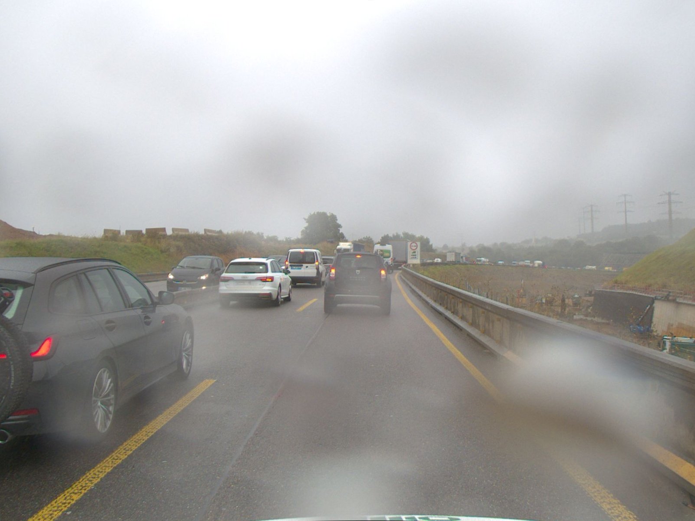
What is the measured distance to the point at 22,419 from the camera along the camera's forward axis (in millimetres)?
4507

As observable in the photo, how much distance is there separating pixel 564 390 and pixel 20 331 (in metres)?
5.34

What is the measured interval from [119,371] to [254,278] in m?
14.2

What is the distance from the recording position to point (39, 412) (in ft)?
14.7

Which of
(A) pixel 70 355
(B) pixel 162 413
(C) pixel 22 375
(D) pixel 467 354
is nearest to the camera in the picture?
(C) pixel 22 375

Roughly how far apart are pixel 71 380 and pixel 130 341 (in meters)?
1.58

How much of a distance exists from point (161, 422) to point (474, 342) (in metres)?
8.32

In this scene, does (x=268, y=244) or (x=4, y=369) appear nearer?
(x=4, y=369)

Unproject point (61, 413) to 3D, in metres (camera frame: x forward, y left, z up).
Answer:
(4.60, 1.85, -0.95)

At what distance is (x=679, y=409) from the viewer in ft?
16.2

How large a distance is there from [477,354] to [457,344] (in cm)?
138

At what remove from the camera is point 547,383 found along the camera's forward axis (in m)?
8.02

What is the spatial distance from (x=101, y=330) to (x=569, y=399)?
4.64 metres

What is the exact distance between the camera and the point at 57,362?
4.85 m

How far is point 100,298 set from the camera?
6137 millimetres

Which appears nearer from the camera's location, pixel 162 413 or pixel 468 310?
pixel 162 413

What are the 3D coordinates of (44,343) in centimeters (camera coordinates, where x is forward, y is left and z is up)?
(468, 200, -52)

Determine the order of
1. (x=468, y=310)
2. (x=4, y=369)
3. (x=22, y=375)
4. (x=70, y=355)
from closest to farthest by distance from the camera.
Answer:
(x=4, y=369) → (x=22, y=375) → (x=70, y=355) → (x=468, y=310)

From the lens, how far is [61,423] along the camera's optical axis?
15.1 ft

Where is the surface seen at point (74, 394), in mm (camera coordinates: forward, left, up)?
(4685, 1795, -845)

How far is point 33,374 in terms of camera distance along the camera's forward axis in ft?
14.7

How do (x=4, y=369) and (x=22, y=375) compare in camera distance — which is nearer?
(x=4, y=369)

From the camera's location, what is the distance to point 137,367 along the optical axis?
20.7 ft
